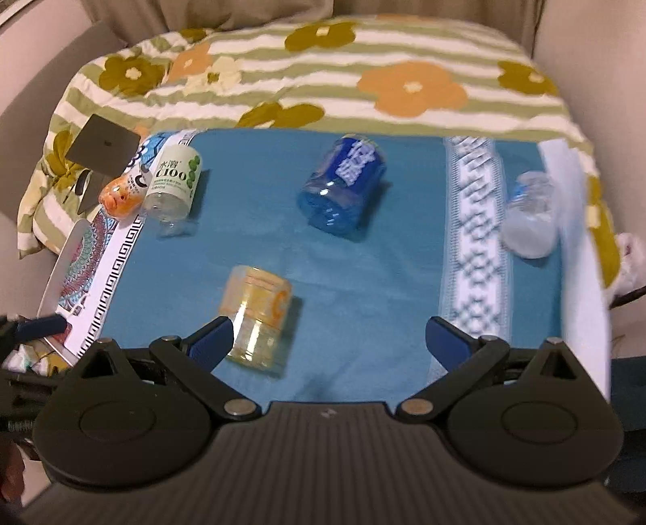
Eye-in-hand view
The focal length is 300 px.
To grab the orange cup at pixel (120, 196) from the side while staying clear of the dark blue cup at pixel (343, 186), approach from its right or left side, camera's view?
left
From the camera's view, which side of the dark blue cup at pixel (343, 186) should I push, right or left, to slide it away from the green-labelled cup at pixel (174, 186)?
left
